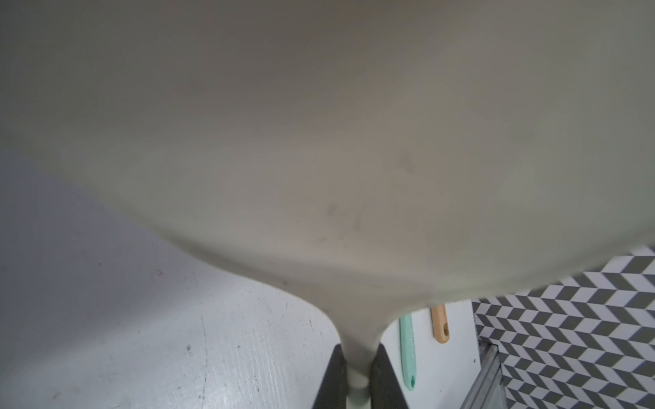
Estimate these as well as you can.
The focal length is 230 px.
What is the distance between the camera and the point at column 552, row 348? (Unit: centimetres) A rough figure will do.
About 41 cm.
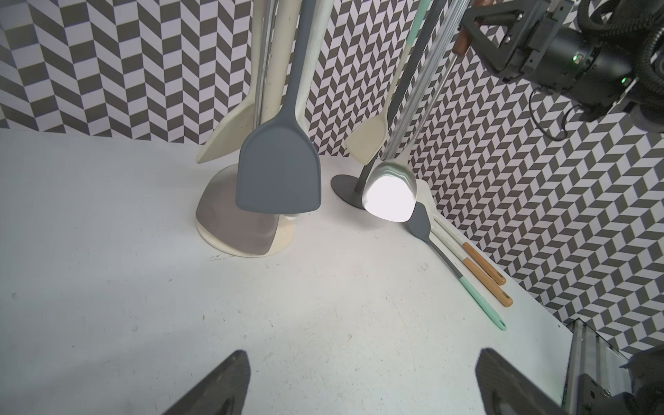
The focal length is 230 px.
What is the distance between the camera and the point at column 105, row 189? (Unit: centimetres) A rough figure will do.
About 31 cm.
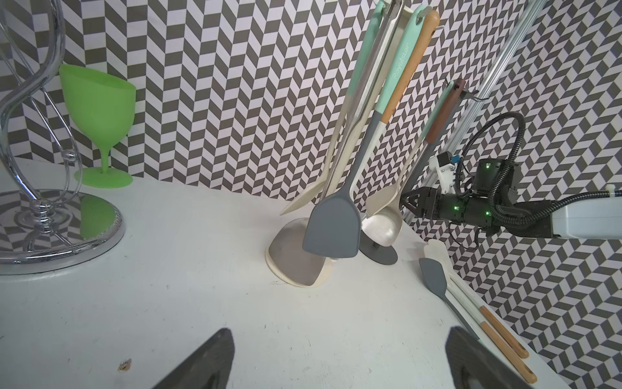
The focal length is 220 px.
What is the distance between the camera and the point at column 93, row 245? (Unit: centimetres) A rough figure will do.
About 29 cm.
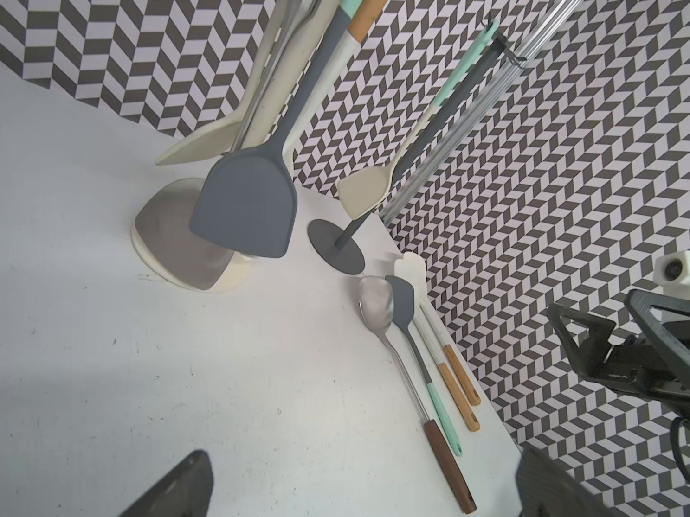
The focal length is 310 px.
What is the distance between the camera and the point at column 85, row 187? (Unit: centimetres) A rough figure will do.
About 37 cm.
